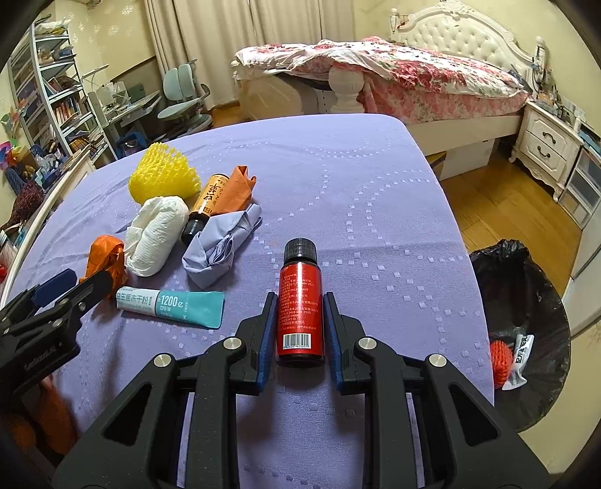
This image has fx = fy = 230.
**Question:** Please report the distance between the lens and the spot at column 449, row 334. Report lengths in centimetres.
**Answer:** 10.0cm

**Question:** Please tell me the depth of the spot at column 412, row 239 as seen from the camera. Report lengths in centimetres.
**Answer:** 14.4cm

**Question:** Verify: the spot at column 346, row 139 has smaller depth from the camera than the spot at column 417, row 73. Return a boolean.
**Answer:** true

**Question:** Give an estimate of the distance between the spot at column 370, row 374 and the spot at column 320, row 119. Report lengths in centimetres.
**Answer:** 31.9cm

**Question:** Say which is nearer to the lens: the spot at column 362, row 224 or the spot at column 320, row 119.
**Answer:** the spot at column 362, row 224

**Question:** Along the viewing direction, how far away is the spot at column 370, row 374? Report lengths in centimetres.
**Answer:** 6.5cm

